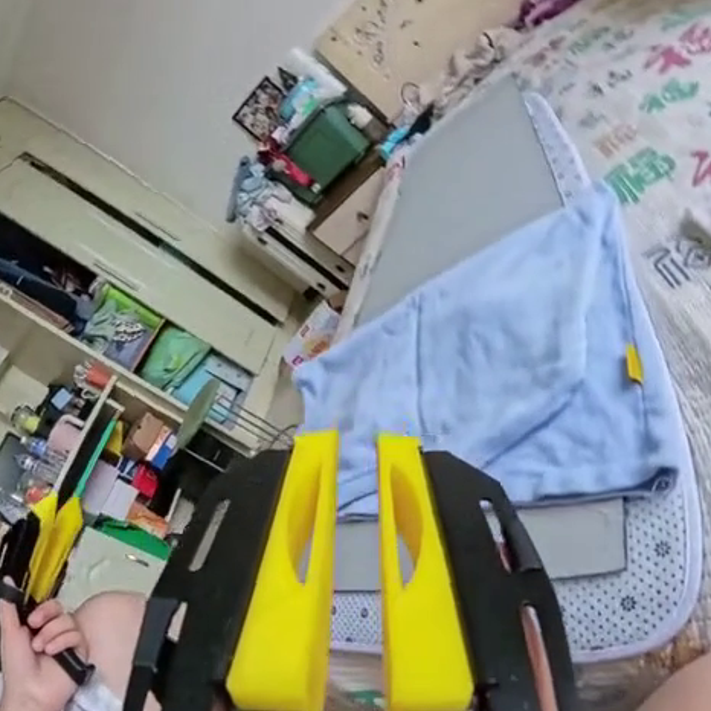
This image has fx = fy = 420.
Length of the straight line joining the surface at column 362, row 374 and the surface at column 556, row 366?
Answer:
0.399 m
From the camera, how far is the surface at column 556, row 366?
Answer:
0.432 m
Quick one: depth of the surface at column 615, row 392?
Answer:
0.379 m
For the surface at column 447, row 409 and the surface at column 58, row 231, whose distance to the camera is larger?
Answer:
the surface at column 58, row 231
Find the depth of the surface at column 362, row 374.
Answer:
0.775 m
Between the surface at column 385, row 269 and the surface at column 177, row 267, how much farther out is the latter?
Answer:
1.930 m
